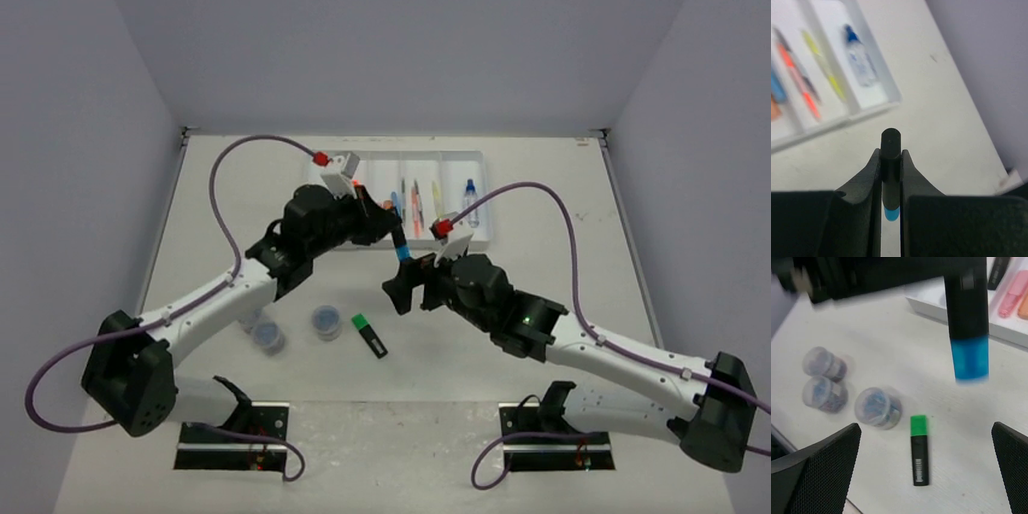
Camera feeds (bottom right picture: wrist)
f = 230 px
[INFO] nearer jaws the green highlighter seen at (919, 451) vs the blue cap seen at (970, 359): blue cap
